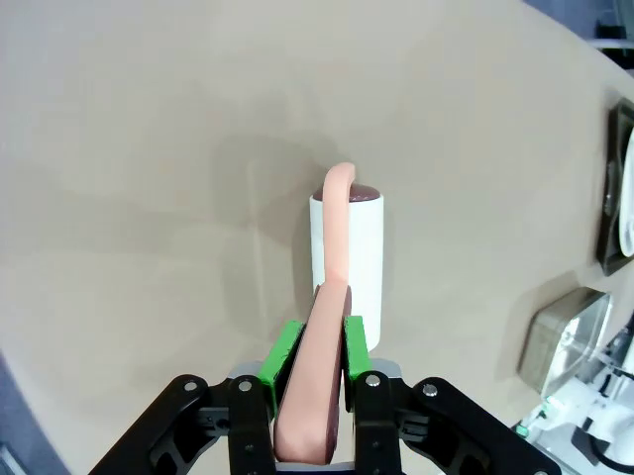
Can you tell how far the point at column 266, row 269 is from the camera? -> Close to 23.0cm.
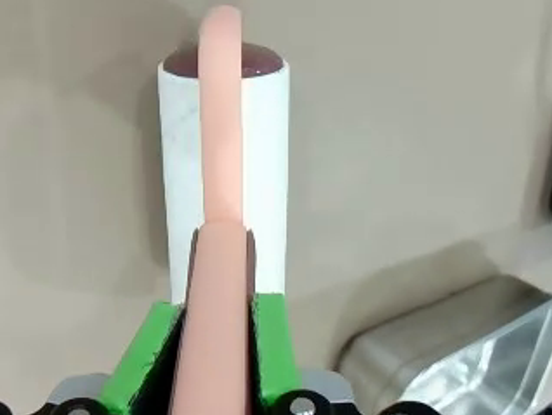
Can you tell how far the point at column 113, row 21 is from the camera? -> Close to 20.9cm.
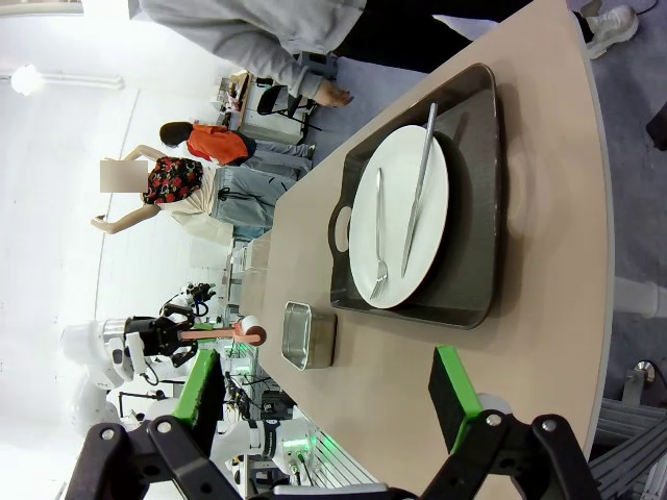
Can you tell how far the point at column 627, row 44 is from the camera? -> Close to 85.0cm.
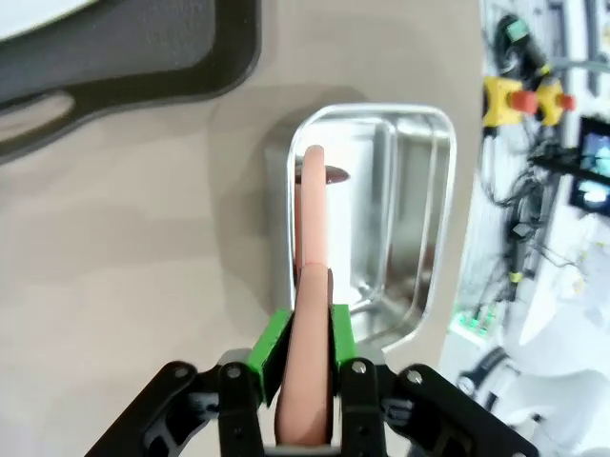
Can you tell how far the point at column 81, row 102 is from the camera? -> Close to 13.9cm.
